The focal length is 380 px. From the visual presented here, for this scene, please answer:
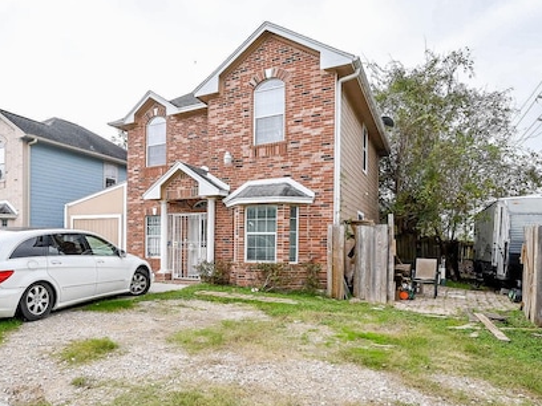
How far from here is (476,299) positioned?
10.0m

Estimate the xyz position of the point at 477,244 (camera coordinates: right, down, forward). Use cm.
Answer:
(762, 154, 1451)

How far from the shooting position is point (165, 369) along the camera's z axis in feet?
13.7

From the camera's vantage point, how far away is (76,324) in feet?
20.1

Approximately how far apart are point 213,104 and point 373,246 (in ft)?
20.6

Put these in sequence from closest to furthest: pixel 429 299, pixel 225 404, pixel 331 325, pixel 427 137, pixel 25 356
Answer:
pixel 225 404
pixel 25 356
pixel 331 325
pixel 429 299
pixel 427 137

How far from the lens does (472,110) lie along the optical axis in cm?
1647

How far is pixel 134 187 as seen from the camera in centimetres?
1313

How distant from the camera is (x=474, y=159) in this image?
14.5 metres

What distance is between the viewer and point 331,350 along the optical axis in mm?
5082

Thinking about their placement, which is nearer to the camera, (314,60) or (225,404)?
(225,404)

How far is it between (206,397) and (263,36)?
9.73 metres

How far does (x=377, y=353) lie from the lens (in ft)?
16.4

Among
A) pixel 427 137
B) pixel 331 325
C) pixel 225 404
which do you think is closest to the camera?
pixel 225 404

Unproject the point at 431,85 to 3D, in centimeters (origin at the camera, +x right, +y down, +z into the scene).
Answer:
(627, -464, 1538)

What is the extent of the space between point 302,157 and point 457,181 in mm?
7075

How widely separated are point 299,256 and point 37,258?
5975mm

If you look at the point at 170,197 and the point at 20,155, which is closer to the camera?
the point at 170,197

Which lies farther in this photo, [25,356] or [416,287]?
[416,287]

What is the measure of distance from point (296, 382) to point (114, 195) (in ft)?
39.6

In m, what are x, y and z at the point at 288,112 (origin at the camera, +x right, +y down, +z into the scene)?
(0.47, -2.49, 10.44)

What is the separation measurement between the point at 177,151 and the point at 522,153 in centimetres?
1402

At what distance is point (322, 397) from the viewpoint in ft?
11.8
